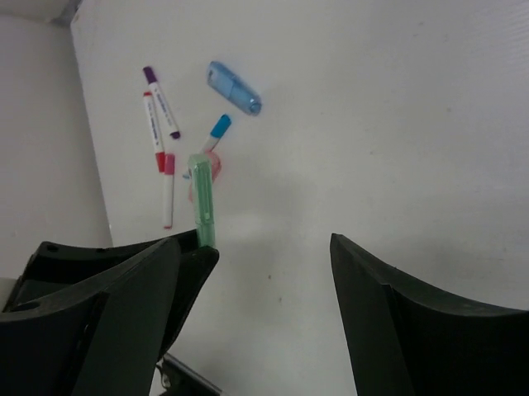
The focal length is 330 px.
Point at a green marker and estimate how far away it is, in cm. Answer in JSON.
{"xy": [199, 162], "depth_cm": 21.6}
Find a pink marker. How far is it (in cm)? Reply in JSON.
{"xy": [169, 158], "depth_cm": 46.8}
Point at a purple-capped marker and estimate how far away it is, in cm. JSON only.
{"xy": [154, 88], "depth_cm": 46.3}
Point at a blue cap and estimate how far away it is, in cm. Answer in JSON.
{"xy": [219, 129], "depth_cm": 37.1}
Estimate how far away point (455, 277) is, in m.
0.222
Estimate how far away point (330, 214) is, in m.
0.289
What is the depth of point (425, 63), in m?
0.210
